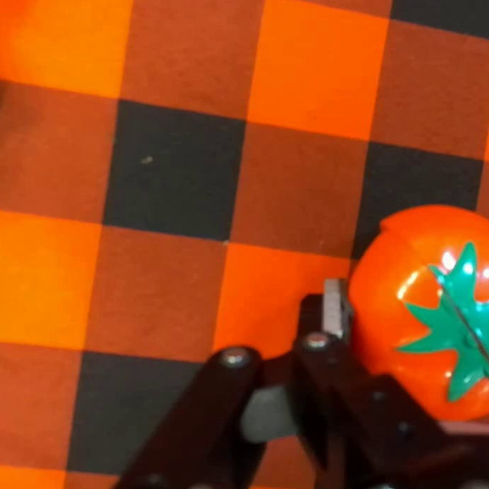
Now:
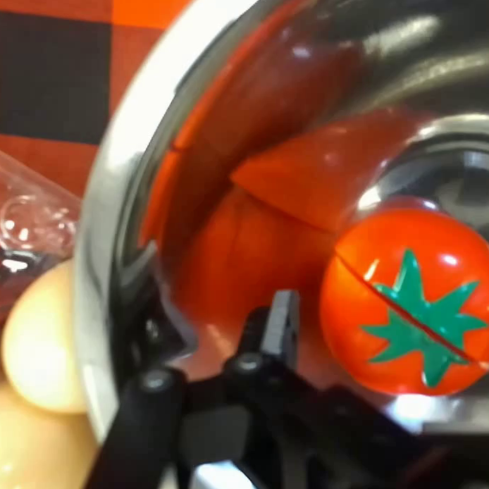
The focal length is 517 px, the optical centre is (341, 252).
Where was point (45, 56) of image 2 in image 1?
out of view
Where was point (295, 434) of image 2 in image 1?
on the gripper
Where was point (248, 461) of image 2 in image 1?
on the gripper
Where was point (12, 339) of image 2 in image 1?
out of view
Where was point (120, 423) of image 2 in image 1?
on the gripper
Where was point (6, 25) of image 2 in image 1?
out of view
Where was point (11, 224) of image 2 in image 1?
out of view
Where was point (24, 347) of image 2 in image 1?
out of view
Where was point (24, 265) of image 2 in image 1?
out of view
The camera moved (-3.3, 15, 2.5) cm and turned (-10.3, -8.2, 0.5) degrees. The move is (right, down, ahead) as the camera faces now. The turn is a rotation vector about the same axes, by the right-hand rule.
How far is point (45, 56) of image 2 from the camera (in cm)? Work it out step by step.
Match in image 1: out of view, so can't triangulate
Depth ~ 17.7 cm
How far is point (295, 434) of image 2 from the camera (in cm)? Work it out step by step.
Match in image 1: it moves with the camera, so can't triangulate
Depth ~ 9.4 cm
